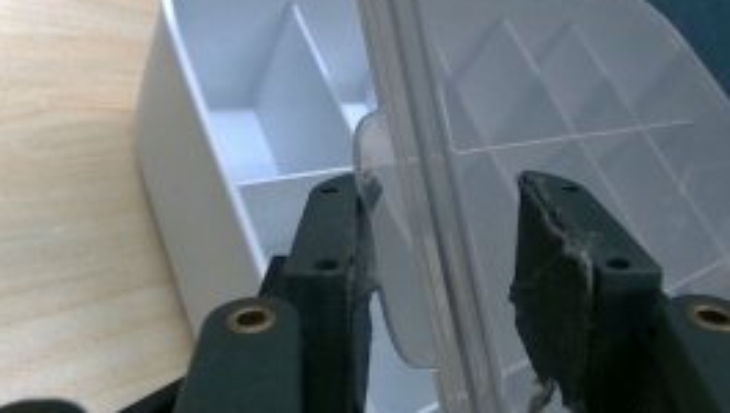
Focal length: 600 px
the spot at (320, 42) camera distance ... 251 millimetres
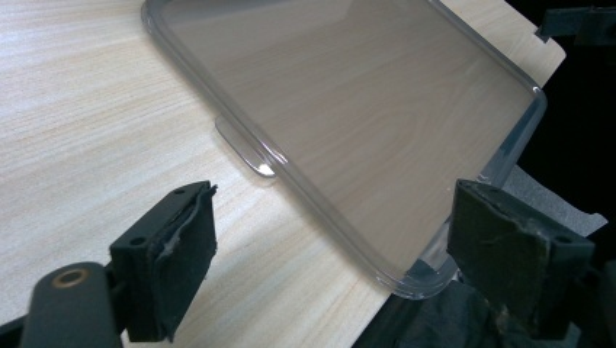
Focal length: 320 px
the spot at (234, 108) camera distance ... 176 millimetres
